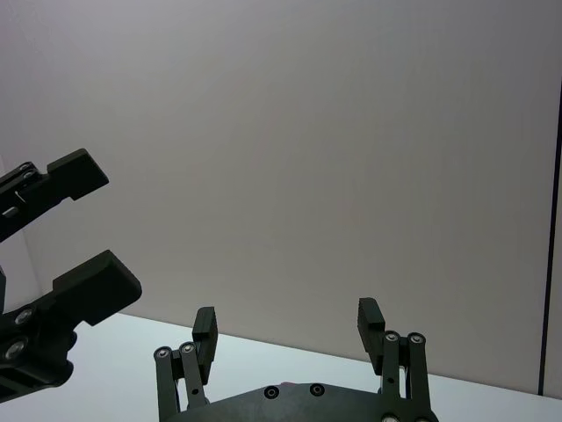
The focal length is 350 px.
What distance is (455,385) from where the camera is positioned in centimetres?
42.7

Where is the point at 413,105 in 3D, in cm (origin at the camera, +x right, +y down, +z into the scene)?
(14.9, -11.7, 38.2)

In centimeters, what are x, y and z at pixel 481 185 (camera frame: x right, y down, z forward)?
(22.0, -2.8, 37.2)

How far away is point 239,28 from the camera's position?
44.8 cm

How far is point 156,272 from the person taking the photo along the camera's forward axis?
640 millimetres

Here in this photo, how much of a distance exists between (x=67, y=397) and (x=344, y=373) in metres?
0.395

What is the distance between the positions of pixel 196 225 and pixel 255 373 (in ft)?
0.800

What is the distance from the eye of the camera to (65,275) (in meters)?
0.103

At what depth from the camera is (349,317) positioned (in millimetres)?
486

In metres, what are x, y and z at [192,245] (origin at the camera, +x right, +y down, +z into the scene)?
(-0.145, 0.058, 0.582)

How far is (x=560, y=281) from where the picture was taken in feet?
1.191

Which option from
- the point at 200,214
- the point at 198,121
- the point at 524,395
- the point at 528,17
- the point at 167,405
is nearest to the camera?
the point at 167,405

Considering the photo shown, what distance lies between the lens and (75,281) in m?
0.100

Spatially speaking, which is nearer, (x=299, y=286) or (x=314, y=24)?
(x=314, y=24)

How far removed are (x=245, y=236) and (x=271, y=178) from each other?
0.342 ft

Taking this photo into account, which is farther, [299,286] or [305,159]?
[299,286]

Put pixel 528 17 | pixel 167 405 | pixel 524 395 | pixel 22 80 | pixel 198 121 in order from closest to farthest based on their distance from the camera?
pixel 167 405 < pixel 528 17 < pixel 524 395 < pixel 198 121 < pixel 22 80

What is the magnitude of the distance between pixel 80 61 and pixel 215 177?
1.063ft

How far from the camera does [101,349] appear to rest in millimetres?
593

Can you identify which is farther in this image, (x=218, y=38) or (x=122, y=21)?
(x=122, y=21)

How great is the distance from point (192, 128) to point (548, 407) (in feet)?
1.860

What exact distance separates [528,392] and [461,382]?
70 millimetres

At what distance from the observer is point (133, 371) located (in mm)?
524
